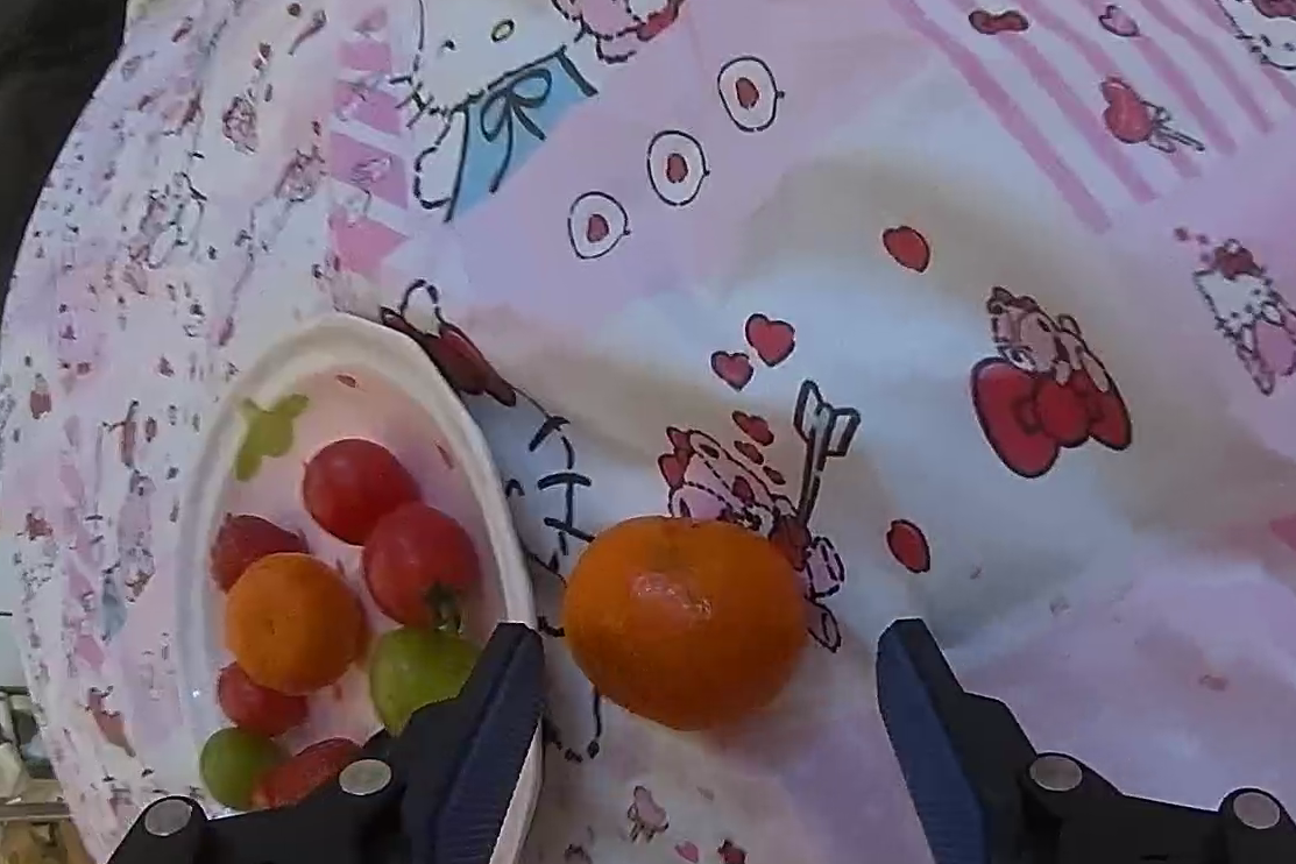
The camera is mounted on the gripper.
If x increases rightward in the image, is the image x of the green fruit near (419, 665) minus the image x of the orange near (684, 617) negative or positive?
Negative.
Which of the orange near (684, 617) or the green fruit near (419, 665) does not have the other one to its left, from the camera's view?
The green fruit.
